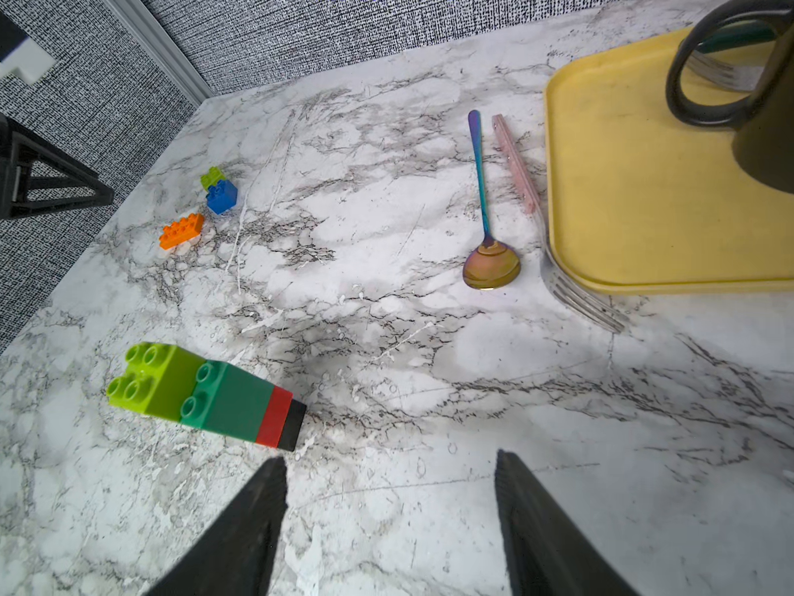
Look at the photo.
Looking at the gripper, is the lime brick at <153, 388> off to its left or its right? left
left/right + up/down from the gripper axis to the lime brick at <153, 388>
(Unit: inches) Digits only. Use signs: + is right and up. [-4.5, -1.0]
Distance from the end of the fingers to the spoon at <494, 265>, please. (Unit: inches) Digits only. 6.5
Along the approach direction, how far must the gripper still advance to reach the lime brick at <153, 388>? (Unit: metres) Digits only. 0.061
